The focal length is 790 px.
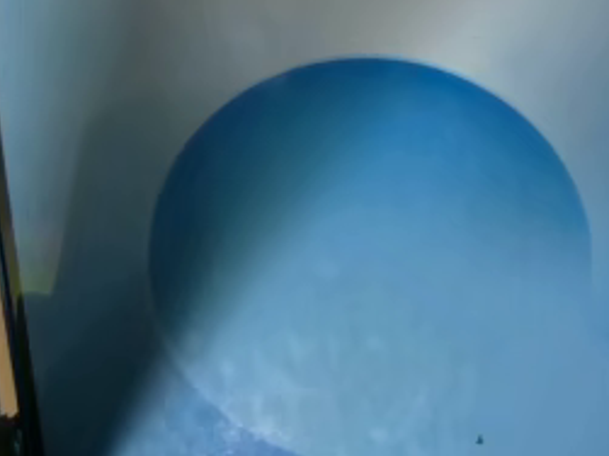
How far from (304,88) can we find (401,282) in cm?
2.2

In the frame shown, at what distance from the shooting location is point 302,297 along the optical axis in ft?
0.265

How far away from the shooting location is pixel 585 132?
0.234 ft

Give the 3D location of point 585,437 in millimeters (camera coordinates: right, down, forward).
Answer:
(30, 22, 83)

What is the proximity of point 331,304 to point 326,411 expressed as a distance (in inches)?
0.50

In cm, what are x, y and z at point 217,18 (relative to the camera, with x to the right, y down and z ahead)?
(-0.8, -1.9, 7.2)

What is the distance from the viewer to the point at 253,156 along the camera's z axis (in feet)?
0.250

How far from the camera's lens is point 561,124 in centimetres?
7.1

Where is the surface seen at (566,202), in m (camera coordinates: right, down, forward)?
(0.025, -0.002, 0.074)

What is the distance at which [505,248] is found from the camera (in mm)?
76

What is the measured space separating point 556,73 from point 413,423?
0.130 feet

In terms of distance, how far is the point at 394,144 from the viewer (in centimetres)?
7.4

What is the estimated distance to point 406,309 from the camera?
80 millimetres

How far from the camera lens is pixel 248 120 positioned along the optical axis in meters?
0.075

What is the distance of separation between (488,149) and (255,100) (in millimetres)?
22

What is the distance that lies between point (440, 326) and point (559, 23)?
0.032 metres

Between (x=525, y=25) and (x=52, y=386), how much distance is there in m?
0.061

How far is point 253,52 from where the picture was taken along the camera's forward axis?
0.073 meters
